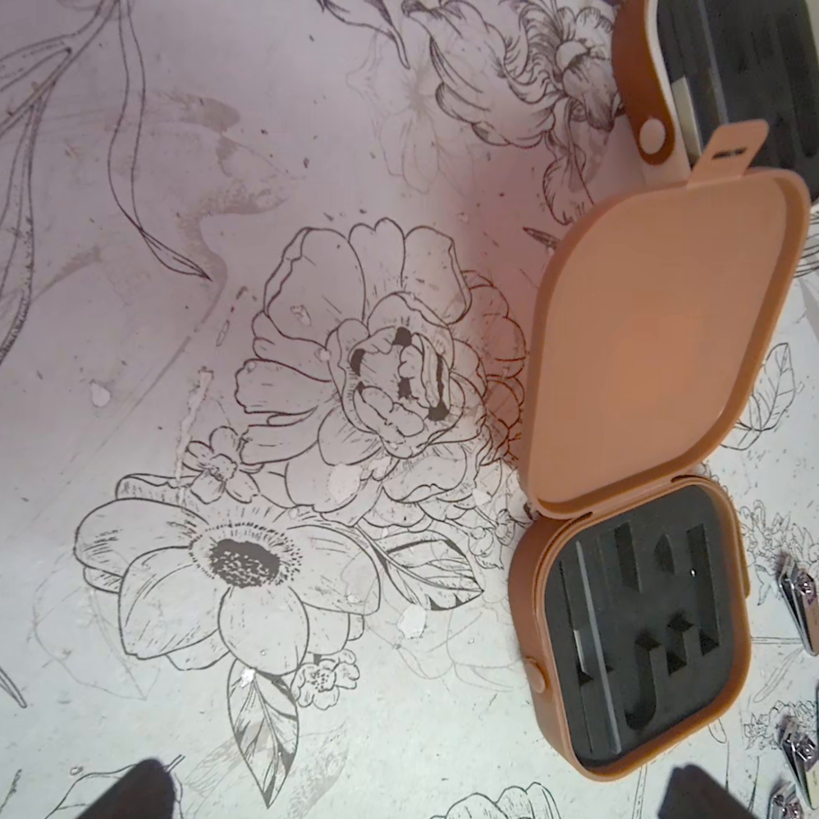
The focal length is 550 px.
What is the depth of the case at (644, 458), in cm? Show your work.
Actual size ≈ 21.4 cm
Edges: (602, 778), (682, 182)
Size in pixels = √((682 - 602)² + (778 - 182)²) = 601 px
Distance from the camera = focal length × actual size / size in pixels = 550 × 21.4 / 601 = 19.6 cm
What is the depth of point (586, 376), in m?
0.184
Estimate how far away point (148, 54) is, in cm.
16.8
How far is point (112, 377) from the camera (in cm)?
17.2
